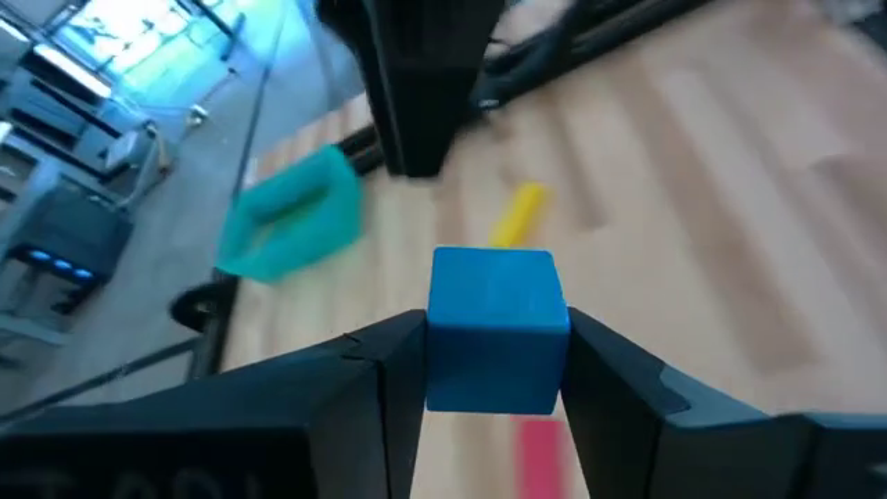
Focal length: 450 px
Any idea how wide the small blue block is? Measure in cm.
Around 2.9 centimeters, I'd say.

